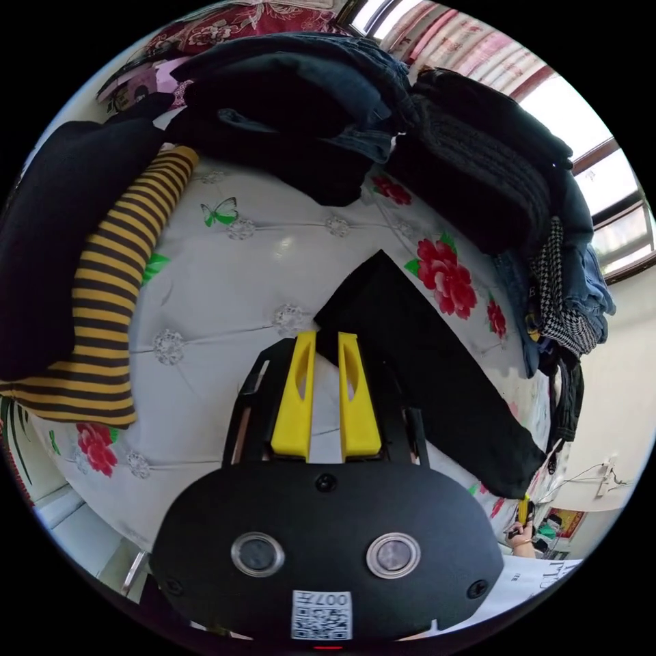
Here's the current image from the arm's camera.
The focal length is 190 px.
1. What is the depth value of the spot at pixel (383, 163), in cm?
Its depth is about 24.9 cm.
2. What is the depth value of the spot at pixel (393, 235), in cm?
Its depth is about 22.5 cm.
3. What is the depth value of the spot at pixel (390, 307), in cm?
Its depth is about 19.9 cm.
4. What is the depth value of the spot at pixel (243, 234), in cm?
Its depth is about 16.5 cm.
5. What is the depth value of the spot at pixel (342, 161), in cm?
Its depth is about 18.9 cm.
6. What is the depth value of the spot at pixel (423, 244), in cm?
Its depth is about 24.0 cm.
